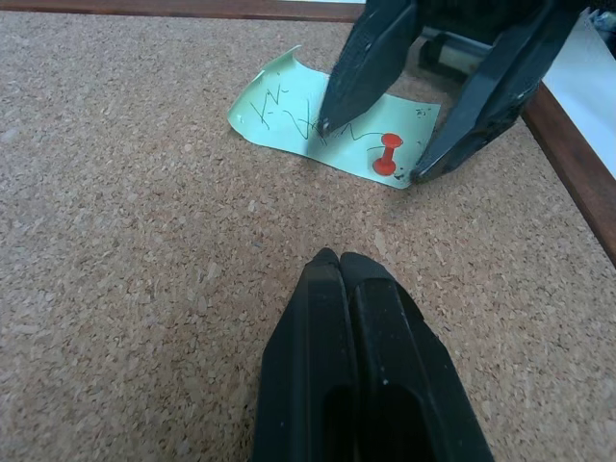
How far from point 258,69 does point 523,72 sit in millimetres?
107

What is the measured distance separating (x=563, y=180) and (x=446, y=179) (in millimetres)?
44

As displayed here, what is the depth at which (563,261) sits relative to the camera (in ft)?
0.378

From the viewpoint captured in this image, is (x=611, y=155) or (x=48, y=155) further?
(x=611, y=155)

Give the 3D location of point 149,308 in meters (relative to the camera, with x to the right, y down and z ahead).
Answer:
(-0.042, 0.019, 0.099)

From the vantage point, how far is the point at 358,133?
14.5 centimetres

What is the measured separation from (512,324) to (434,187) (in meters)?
0.052

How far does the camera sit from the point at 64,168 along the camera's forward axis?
12.7cm

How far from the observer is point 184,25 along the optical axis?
0.189 m

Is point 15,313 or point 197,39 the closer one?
point 15,313

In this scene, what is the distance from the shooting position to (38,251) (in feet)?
0.352

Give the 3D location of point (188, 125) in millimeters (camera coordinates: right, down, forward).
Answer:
(-46, -42, 144)

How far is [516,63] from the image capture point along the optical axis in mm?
111

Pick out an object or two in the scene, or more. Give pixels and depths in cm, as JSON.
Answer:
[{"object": "green note", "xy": [288, 111], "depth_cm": 15.1}]

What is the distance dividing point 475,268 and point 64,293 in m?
0.116

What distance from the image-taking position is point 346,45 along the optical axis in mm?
124

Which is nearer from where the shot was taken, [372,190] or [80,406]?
[80,406]

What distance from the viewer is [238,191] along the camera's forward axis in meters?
0.125
